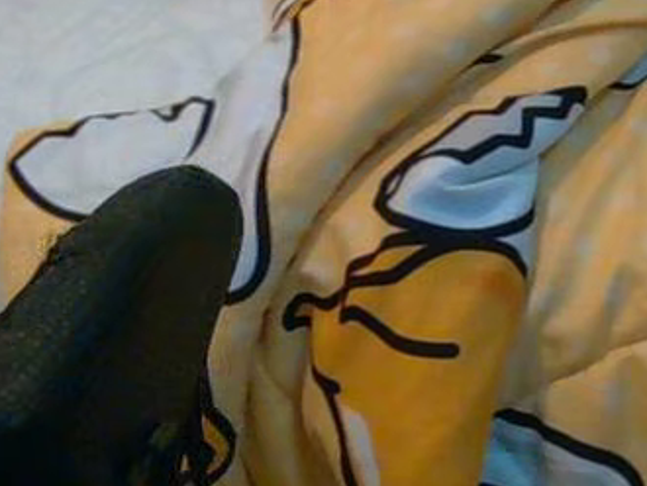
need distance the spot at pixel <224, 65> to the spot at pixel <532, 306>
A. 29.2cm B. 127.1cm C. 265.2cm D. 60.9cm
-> A. 29.2cm
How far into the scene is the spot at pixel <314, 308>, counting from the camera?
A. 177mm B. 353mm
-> B. 353mm
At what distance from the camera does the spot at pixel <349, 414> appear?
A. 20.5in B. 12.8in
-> B. 12.8in
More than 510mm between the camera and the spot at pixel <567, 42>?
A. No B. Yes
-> A. No
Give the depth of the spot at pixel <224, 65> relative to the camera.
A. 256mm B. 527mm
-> B. 527mm
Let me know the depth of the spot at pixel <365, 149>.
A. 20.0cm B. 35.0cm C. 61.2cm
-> B. 35.0cm
